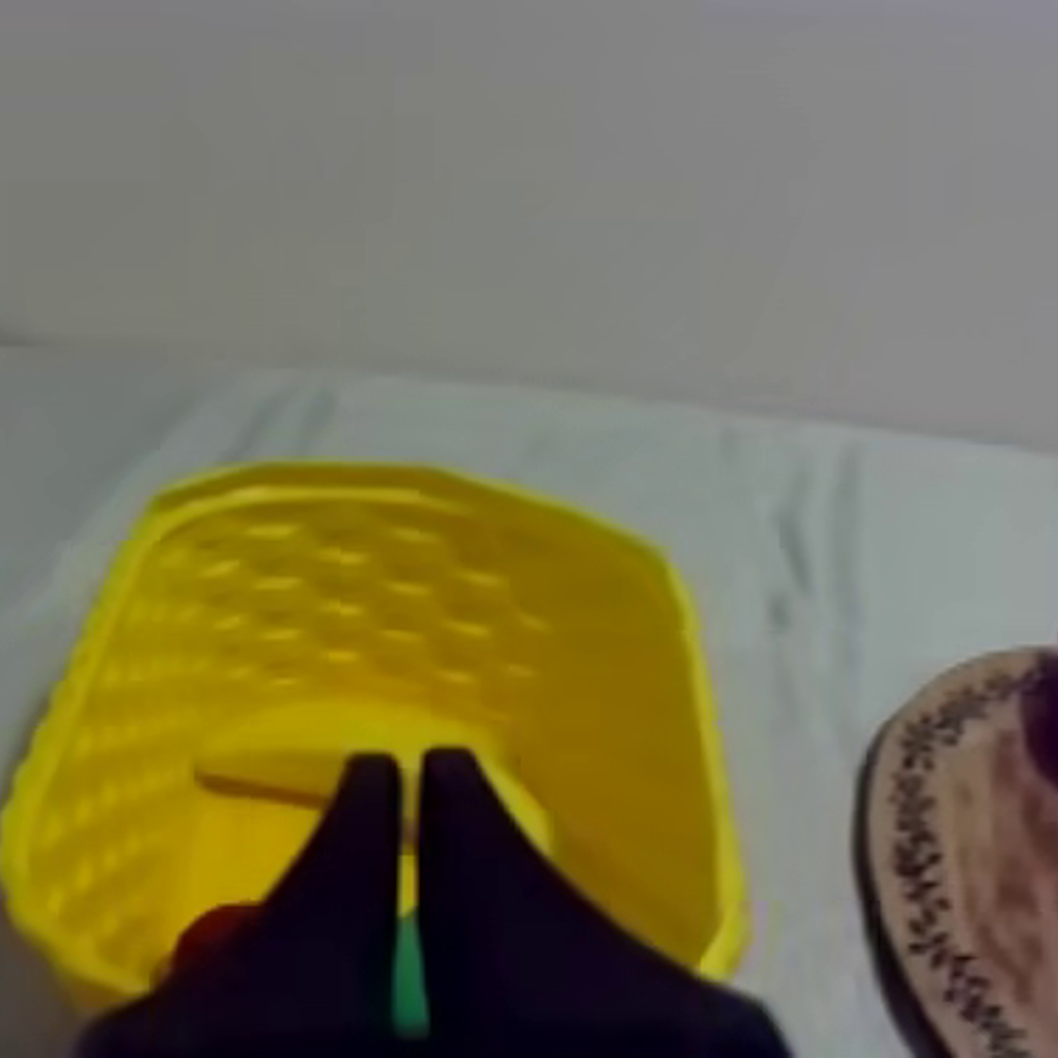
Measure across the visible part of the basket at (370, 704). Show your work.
Real size ≈ 20.9 cm
Opposite edges: (25, 744), (714, 707)
Apparent size = sqrt((714 - 25)^2 + (744 - 707)^2) = 690 px
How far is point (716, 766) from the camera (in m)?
0.31
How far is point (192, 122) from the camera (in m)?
0.66
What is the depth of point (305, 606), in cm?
42.4
